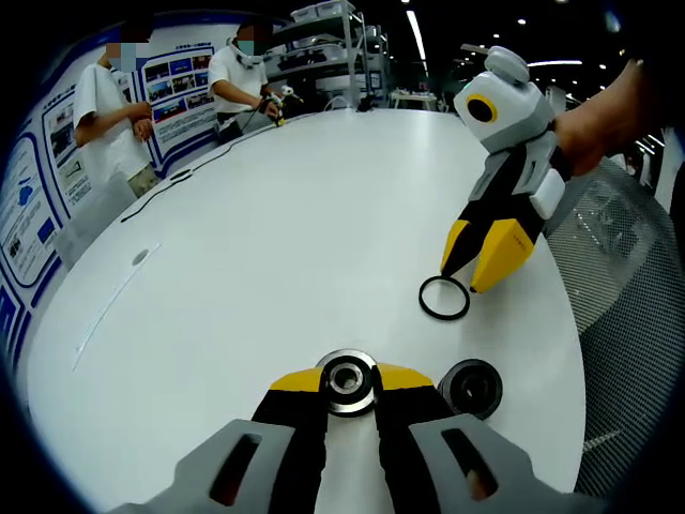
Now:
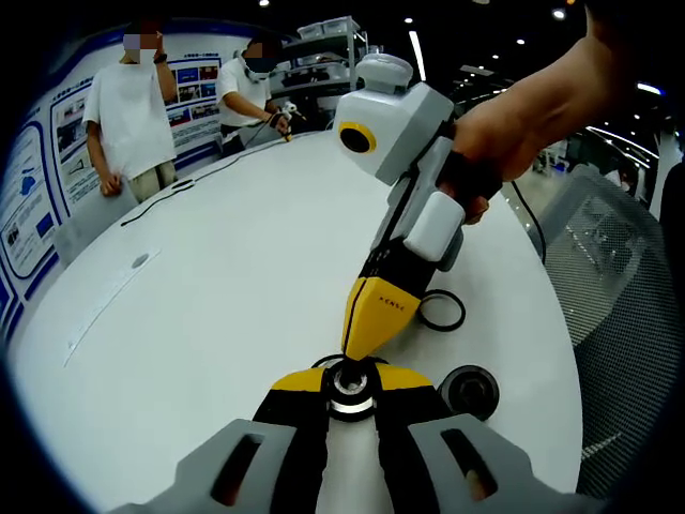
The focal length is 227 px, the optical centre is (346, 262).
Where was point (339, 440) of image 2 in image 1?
[339, 439]
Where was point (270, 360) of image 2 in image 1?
[269, 354]
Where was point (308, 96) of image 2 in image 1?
[306, 78]
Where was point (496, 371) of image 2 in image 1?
[499, 365]
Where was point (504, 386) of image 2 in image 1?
[508, 381]
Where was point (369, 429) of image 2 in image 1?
[370, 428]
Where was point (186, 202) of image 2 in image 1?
[185, 193]
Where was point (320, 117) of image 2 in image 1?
[318, 98]
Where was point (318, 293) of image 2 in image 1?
[317, 283]
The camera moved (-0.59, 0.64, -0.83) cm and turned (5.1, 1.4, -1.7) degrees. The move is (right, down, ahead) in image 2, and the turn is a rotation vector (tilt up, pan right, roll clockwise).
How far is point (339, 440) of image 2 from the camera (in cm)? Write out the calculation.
Same point in image 1: (339, 439)
Lens distortion: too large to triangulate
Depth by eye ≈ 10.6 cm
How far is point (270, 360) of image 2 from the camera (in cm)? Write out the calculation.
Same point in image 1: (269, 354)
Lens distortion: too large to triangulate
Depth by eye ≈ 15.3 cm
